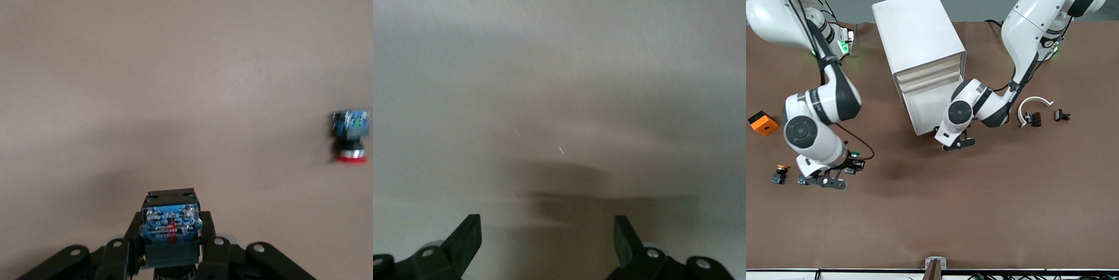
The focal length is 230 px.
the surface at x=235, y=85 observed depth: 32.9cm.
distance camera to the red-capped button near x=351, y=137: 31.5cm.
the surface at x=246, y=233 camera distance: 36.1cm.
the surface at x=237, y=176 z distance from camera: 34.8cm.
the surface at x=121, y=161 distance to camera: 33.9cm.
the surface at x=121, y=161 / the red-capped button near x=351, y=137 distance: 33.3cm.
